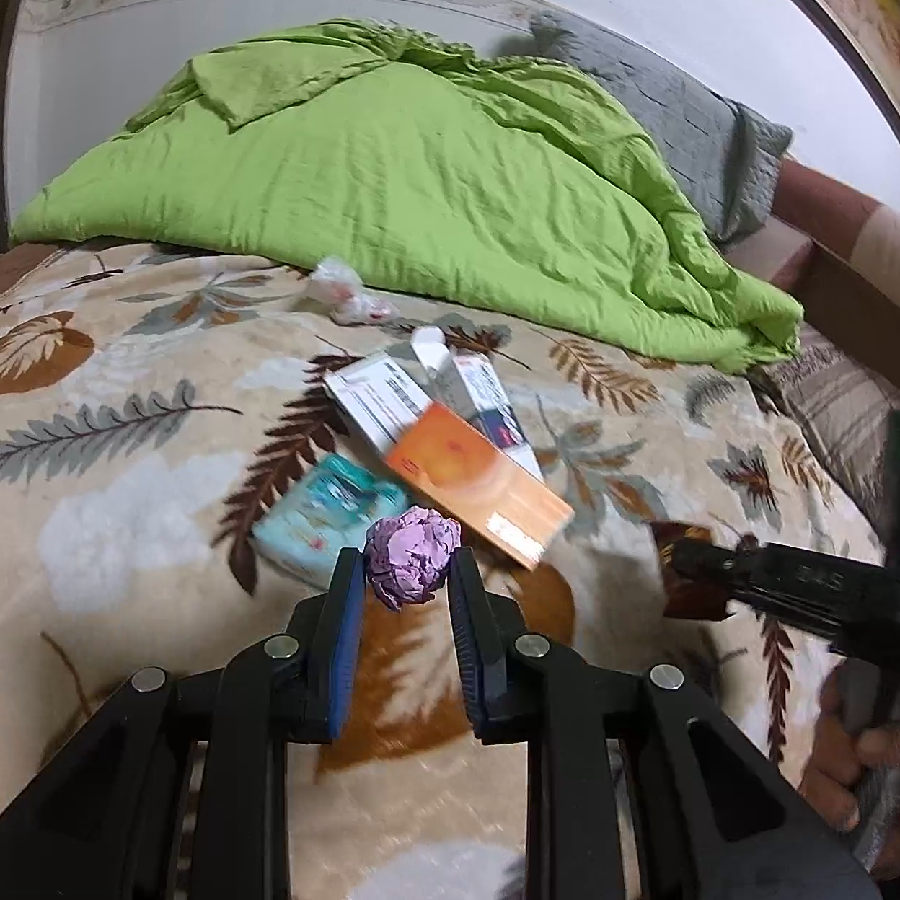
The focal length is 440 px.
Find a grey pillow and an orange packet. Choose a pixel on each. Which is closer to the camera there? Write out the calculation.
Grey pillow: at (724, 153), depth ≈ 63.5 cm
Orange packet: at (443, 456), depth ≈ 23.9 cm
Compare the depths: 23.9 < 63.5
Answer: orange packet
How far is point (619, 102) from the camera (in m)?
0.579
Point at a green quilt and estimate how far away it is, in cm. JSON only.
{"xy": [503, 185], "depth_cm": 54.4}
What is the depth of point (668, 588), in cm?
19.9
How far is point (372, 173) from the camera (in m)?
0.478
